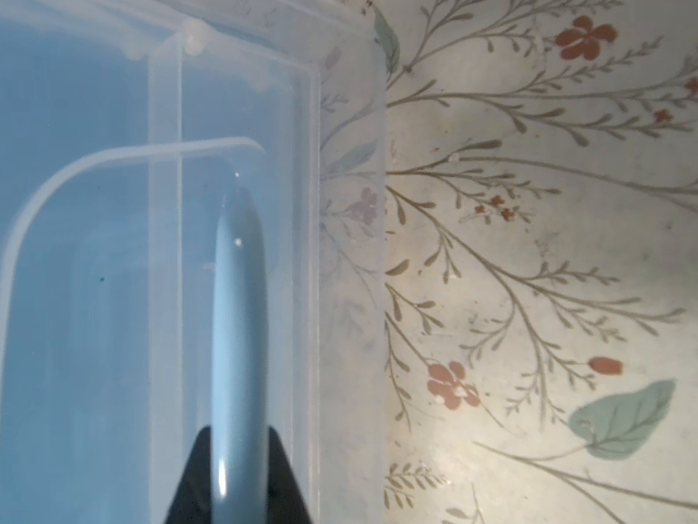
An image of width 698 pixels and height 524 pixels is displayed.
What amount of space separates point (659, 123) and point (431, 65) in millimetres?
73

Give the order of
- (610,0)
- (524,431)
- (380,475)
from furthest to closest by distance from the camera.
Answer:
(380,475), (524,431), (610,0)

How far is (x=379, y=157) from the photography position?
0.183m

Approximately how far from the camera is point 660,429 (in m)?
0.163

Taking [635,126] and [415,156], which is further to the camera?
[415,156]

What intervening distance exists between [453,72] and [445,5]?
2.6cm

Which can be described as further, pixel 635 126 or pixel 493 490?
pixel 493 490

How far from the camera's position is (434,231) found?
18.1cm

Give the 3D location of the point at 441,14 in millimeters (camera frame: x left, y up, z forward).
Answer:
(-36, 95, 171)

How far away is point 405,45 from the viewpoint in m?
0.176

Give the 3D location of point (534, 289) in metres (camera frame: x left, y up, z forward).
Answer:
(-0.063, -0.008, 0.171)

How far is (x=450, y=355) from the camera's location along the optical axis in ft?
0.605

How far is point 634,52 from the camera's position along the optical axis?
153 mm

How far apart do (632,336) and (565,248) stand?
0.031 metres

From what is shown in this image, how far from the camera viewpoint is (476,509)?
0.613 ft

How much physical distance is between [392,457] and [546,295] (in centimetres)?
9.1

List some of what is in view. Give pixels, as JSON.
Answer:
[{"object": "blue handle", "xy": [240, 304]}]

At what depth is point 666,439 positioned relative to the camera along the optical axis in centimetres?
16.3
